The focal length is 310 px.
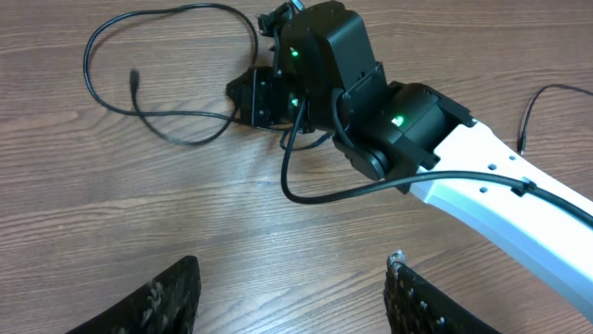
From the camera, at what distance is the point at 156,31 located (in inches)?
16.95

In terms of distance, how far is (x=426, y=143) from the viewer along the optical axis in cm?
23.6

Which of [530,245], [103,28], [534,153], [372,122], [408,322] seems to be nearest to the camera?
[408,322]

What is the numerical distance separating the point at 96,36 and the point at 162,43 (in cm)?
8.4

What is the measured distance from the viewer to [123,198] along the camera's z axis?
403 mm

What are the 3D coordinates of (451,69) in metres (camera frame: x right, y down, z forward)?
(0.269, -0.170, 0.528)

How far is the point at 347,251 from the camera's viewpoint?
1.514 feet

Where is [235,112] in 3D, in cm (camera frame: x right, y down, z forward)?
(-8.8, -7.8, 44.0)

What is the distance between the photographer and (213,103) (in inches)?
17.26

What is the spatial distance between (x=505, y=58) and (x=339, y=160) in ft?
1.245

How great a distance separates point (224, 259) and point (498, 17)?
638 mm

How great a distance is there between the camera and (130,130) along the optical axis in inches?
16.21

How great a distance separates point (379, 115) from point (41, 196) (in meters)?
0.420

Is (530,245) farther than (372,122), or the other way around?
(372,122)

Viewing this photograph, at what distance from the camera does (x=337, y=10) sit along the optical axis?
24.6 cm

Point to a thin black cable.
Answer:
(173, 138)

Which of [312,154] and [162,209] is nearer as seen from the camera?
[162,209]

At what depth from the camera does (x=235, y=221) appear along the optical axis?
16.95 inches
